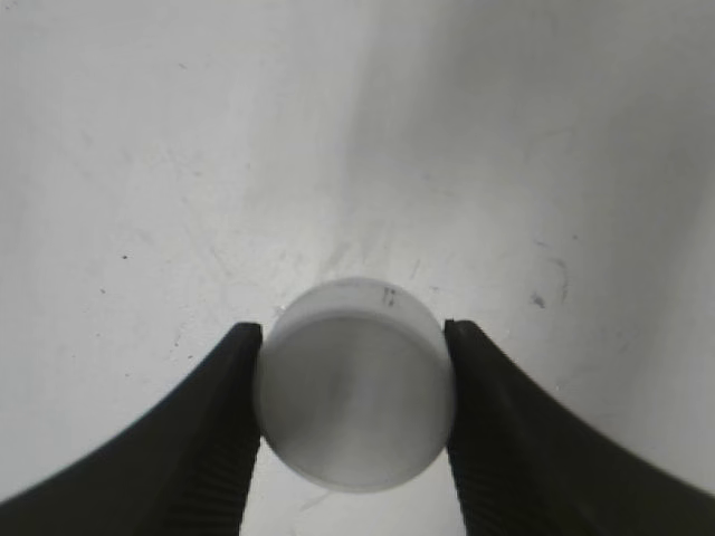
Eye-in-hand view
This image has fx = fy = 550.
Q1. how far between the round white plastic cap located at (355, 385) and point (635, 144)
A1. 4.8 inches

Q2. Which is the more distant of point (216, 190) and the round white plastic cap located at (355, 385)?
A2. point (216, 190)

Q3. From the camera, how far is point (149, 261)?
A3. 7.9 inches

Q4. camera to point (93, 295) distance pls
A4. 8.2 inches

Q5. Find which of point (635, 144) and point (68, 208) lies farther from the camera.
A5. point (68, 208)

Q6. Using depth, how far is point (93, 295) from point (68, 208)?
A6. 1.3 inches

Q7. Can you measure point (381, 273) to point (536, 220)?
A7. 2.1 inches

